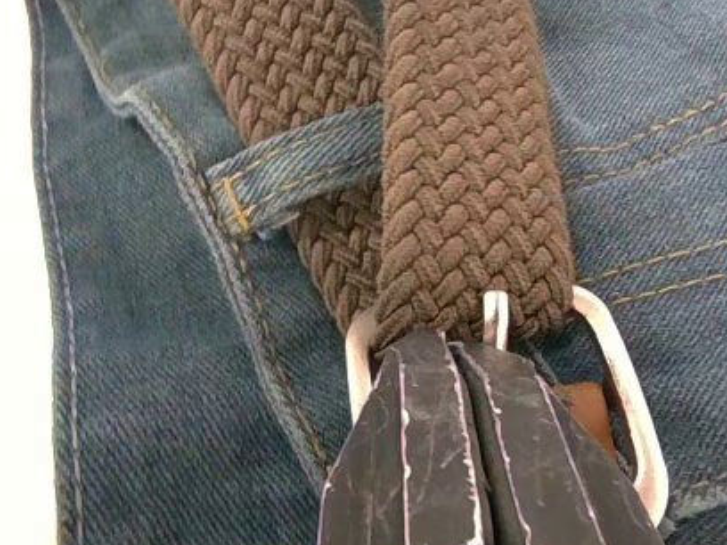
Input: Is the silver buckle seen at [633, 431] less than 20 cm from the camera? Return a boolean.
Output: True
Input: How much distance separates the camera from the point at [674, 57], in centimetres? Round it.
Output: 13 cm
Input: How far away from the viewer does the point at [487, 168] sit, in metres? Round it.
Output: 0.10 m
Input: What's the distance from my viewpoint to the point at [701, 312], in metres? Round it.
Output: 0.10 m
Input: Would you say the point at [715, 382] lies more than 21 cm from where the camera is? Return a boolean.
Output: False
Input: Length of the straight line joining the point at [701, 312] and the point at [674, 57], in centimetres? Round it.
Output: 6 cm
